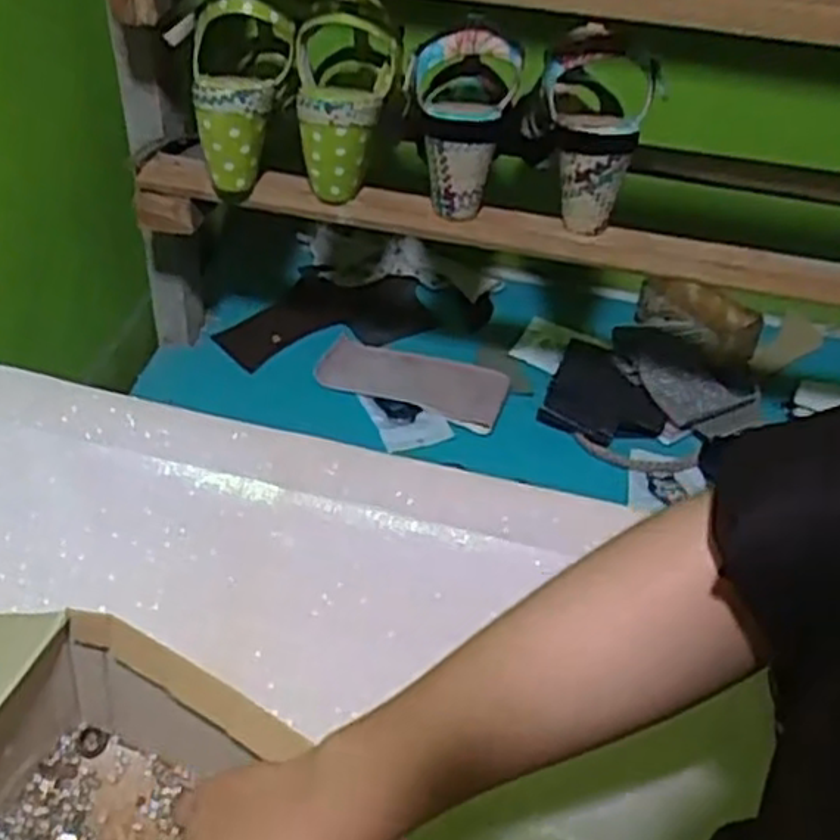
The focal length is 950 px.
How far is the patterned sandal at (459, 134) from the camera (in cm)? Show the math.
Opposite edges: (497, 31), (436, 212)
Real span ≈ 14.5 cm
Apparent span = √((497 - 436)² + (212 - 31)²) = 191 px
Depth = focal length × real span / apparent span = 950 × 14.5 / 191 = 72.1 cm
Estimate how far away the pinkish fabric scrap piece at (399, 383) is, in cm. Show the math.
Opposite edges: (324, 354), (503, 406)
Real span ≈ 19.0 cm
Apparent span = √((503 - 324)² + (406 - 354)²) = 186 px
Depth = focal length × real span / apparent span = 950 × 19.0 / 186 = 97.0 cm
